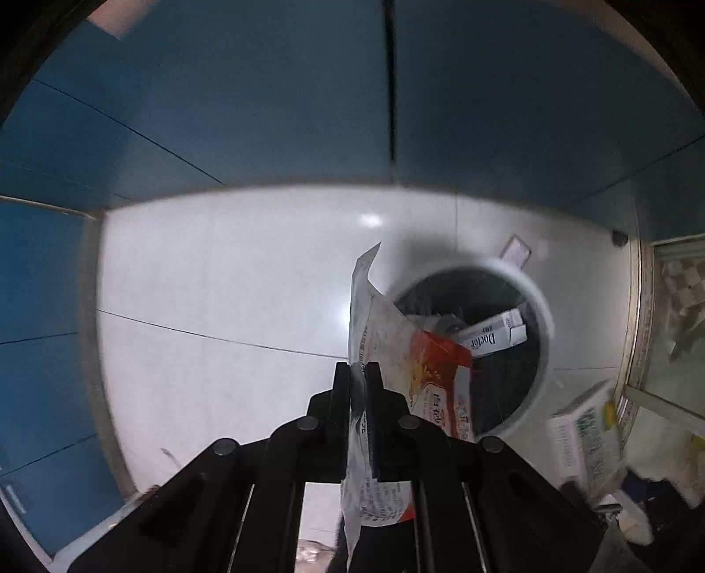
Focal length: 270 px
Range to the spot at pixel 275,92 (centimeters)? 19.9 centimeters
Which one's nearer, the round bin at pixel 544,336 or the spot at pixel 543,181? The round bin at pixel 544,336
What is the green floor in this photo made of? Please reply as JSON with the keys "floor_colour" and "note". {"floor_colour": "white", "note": "The floor isn't green; it is pale and shiny, and looks like large tiles."}
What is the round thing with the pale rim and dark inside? It looks like a bin with a dark liner and some rubbish in it.
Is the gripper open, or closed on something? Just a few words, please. Closed on a crumpled wrapper.
